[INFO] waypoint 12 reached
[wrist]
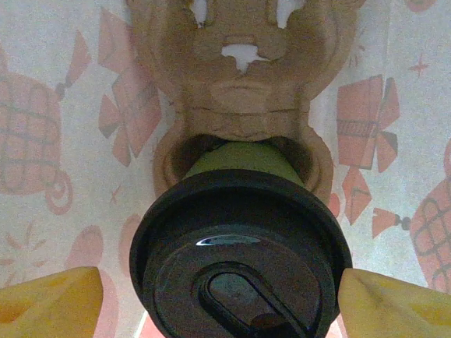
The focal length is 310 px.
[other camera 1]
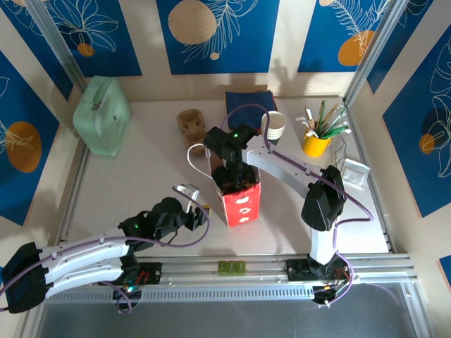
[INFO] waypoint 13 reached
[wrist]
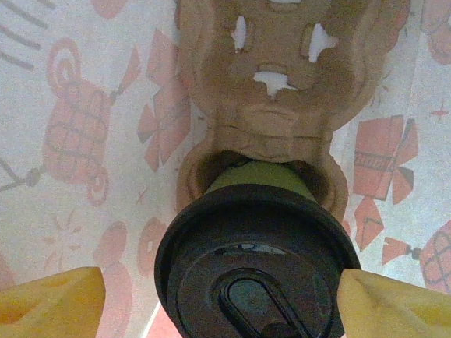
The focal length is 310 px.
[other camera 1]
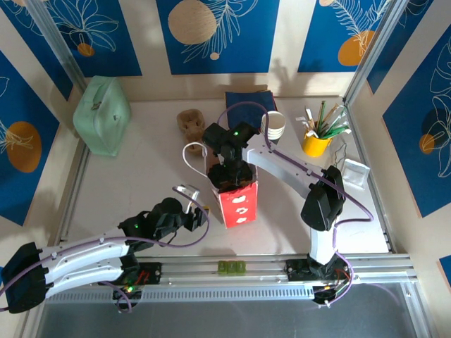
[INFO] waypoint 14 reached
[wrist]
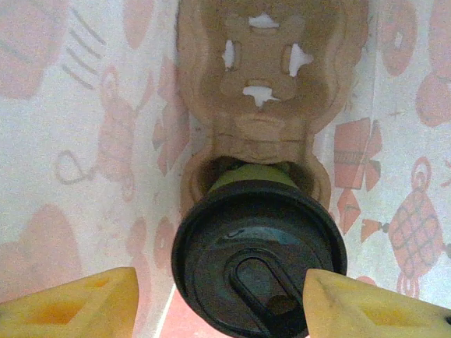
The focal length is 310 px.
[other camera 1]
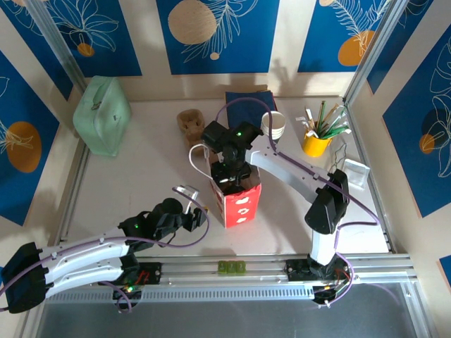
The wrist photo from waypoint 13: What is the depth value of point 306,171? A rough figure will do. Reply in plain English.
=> 15 centimetres, roughly.
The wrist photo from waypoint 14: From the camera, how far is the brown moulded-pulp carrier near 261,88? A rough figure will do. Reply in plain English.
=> About 19 centimetres from the camera.
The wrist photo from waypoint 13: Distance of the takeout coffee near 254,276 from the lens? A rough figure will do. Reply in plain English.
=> Roughly 11 centimetres.
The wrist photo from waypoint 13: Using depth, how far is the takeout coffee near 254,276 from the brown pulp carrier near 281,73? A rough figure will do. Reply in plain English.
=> 9 centimetres
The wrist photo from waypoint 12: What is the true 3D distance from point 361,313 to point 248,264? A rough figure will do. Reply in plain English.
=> Estimated: 3 centimetres.
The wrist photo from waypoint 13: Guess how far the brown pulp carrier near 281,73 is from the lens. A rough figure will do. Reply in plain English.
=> It's about 14 centimetres away.
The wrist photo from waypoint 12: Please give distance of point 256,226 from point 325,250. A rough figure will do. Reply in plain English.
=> I'd say 3 centimetres.
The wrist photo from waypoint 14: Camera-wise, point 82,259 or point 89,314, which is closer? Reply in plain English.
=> point 89,314
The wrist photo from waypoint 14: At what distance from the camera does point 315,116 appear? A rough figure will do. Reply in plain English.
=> 18 centimetres or so.
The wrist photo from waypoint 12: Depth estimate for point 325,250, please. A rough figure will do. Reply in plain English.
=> Maybe 9 centimetres.
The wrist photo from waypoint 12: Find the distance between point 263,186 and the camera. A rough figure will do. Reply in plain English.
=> I'd say 9 centimetres.
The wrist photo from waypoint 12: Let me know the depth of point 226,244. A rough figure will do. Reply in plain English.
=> It's 8 centimetres away.
